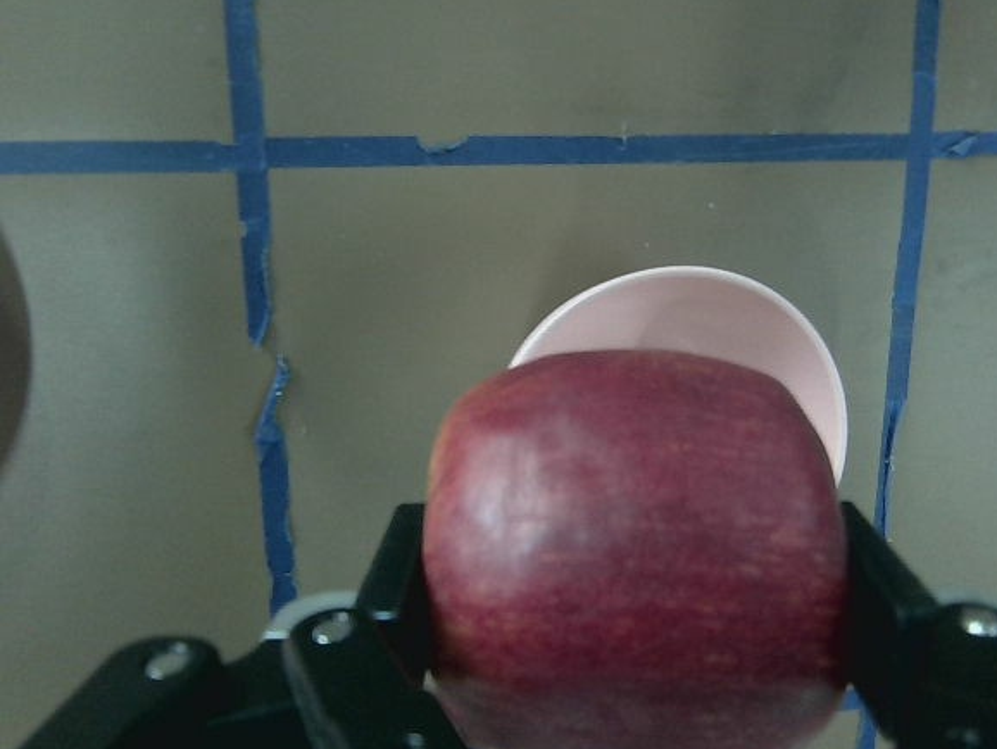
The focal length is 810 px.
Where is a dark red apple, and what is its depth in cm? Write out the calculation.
Location: (639, 549)
Edge pixels: (425, 557), (844, 557)
Span in the image = 844 − 425 = 419 px
Actual span ≈ 6.6 cm
Distance from the camera = focal length × actual span / span in the image = 810 × 6.6 / 419 = 12.8 cm
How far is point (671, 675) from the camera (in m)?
0.115
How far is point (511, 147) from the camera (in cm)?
27.9
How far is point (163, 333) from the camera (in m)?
0.268
